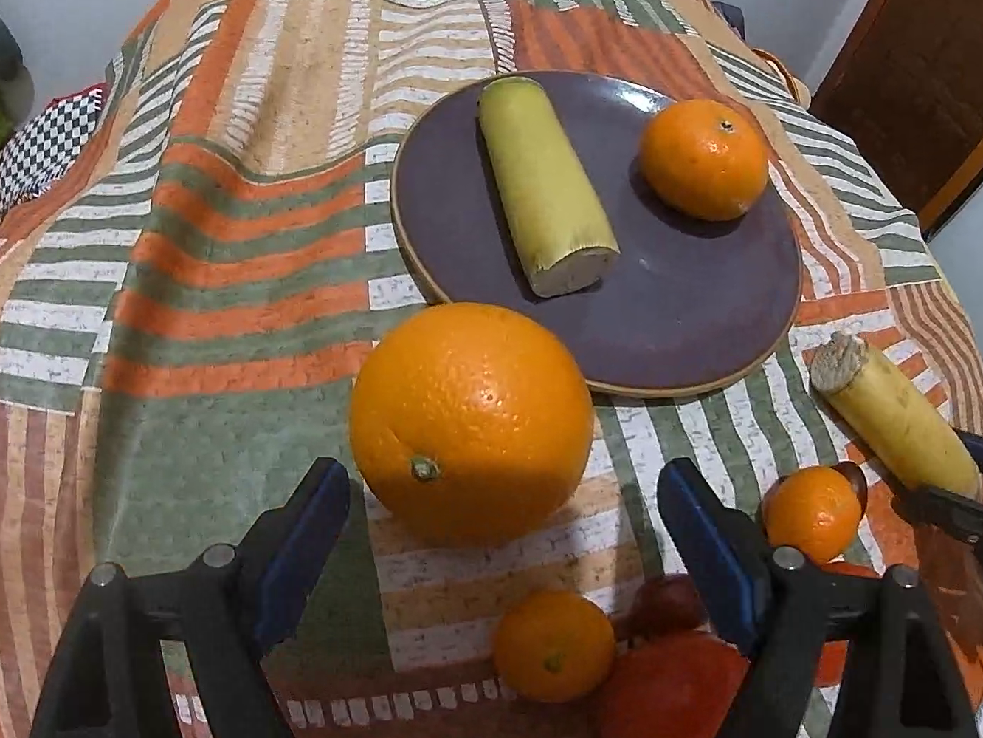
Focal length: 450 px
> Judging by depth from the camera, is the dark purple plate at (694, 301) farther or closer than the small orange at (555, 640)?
farther
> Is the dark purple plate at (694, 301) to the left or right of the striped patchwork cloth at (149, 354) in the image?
right
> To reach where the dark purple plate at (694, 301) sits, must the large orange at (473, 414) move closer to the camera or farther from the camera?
farther
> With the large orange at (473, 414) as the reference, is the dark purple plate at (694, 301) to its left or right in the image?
right
